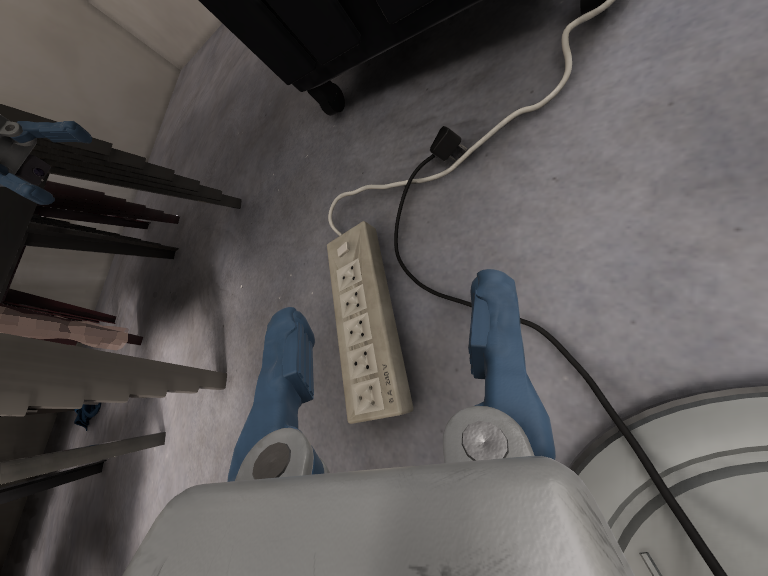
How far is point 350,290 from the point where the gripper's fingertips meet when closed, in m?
0.310

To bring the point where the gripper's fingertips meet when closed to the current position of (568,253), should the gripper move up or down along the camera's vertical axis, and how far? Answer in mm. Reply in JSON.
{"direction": "up", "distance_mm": 47}

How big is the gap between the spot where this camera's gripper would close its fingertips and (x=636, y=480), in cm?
25.6

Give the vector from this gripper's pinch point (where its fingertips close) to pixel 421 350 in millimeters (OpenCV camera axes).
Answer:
(50, 77, 251)

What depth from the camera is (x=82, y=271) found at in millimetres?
1745

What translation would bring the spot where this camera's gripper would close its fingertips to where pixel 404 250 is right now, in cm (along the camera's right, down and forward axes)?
(3.1, -6.9, 30.8)

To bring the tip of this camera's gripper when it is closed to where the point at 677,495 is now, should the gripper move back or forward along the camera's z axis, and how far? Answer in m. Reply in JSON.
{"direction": "forward", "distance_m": 0.073}

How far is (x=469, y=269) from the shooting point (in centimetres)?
36.1

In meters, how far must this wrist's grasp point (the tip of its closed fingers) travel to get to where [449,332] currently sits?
0.254

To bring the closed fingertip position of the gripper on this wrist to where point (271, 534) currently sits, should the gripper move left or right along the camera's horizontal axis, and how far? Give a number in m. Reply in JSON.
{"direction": "left", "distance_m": 0.018}

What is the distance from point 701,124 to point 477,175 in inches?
8.38

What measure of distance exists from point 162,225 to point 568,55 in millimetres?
1625

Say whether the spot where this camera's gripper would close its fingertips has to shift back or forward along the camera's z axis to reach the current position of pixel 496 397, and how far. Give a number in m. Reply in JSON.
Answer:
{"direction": "back", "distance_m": 0.055}

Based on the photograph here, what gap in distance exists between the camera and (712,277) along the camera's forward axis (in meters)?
0.233

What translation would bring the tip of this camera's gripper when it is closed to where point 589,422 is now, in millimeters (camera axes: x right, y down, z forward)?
(194, 119, 134)

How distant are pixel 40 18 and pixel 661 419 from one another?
9.751ft

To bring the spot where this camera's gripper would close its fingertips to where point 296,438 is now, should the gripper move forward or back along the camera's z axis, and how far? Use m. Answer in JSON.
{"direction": "back", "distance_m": 0.054}

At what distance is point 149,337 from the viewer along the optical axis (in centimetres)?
104.3

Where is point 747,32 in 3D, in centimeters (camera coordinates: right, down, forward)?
(34.4, -24.2, 25.6)

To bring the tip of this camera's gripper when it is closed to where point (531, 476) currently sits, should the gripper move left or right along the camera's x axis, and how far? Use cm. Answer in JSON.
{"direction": "right", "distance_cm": 2.0}
